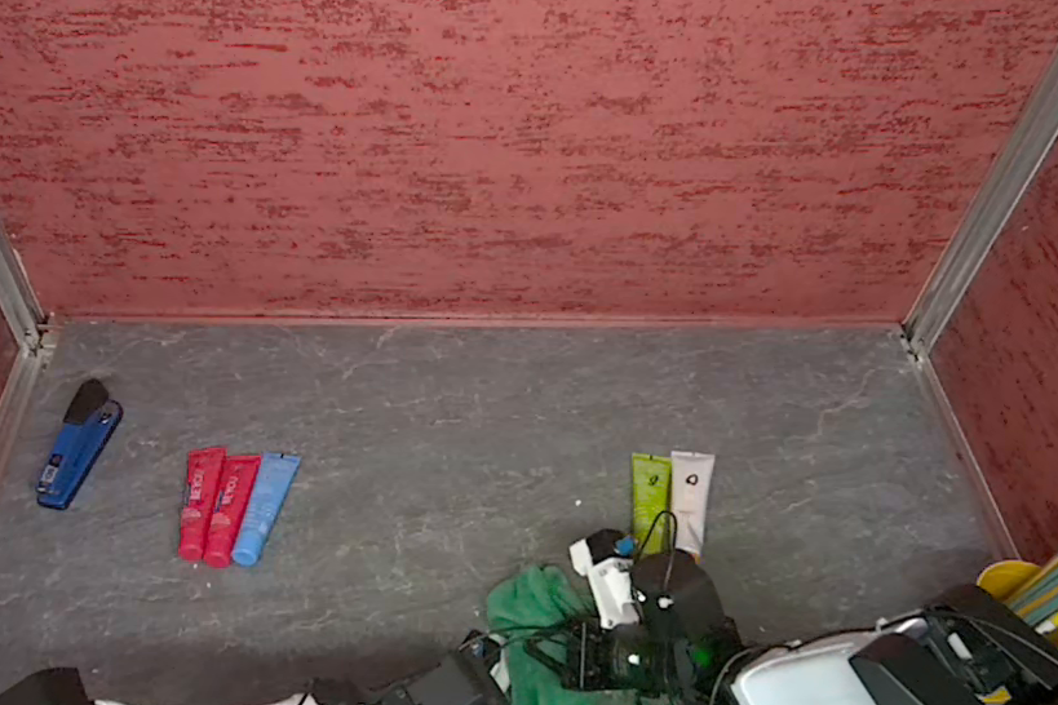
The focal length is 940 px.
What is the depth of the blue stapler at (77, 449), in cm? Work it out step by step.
Actual size ≈ 14.8 cm
Edges: (48, 506), (106, 392)
Size in pixels = √((106 − 48)² + (506 − 392)²) = 128 px
Depth = focal length × actual size / size in pixels = 940 × 14.8 / 128 = 108.7 cm
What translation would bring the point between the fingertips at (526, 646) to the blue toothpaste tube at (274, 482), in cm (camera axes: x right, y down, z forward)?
-27.4, -15.6, 12.2
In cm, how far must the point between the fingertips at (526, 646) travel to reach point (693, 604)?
23.0
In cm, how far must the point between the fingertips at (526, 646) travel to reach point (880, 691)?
45.4
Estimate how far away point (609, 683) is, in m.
0.849
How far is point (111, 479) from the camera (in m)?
1.081
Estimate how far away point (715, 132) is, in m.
1.035
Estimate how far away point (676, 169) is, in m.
1.074
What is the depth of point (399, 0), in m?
0.916
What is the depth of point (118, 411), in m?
1.134
